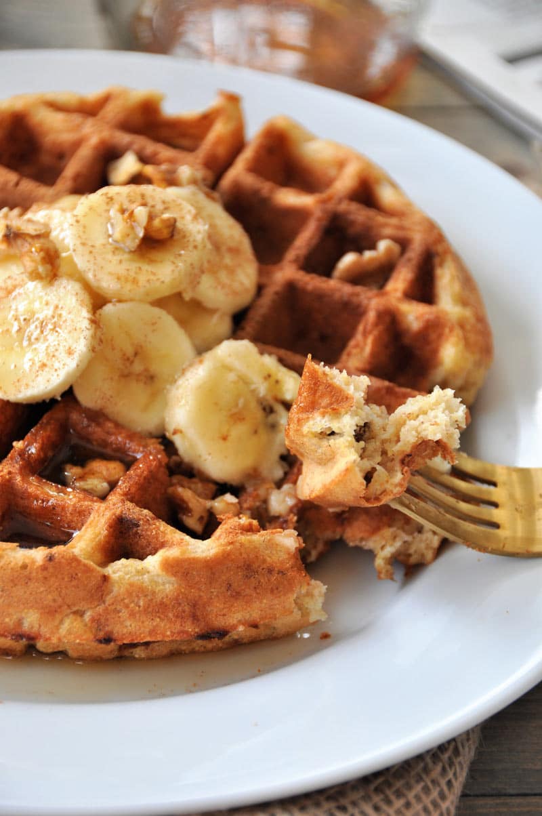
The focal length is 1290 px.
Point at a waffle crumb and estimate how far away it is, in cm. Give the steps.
Location: (364, 437)
Edge pixels: (287, 442), (463, 427)
Apparent size = √((463 − 287)² + (442 − 427)²) = 177 px
Physical size ≈ 3.7 cm
Distance = focal length × physical size ÷ apparent size = 1290 × 3.7 ÷ 177 = 27.0 cm
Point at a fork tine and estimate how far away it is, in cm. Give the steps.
Location: (447, 523)
Edge pixels: (391, 499), (501, 547)
Apparent size = √((501 − 391)² + (547 − 499)²) = 120 px
Physical size ≈ 2.6 cm
Distance = focal length × physical size ÷ apparent size = 1290 × 2.6 ÷ 120 = 27.9 cm
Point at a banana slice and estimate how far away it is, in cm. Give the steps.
Location: (232, 412)
Edge pixels: (226, 480), (239, 340)
Apparent size = √((239 − 226)² + (480 − 340)²) = 141 px
Physical size ≈ 3.2 cm
Distance = focal length × physical size ÷ apparent size = 1290 × 3.2 ÷ 141 = 29.3 cm
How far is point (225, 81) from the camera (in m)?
0.419
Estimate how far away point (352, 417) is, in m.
0.267
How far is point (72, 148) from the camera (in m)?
0.353
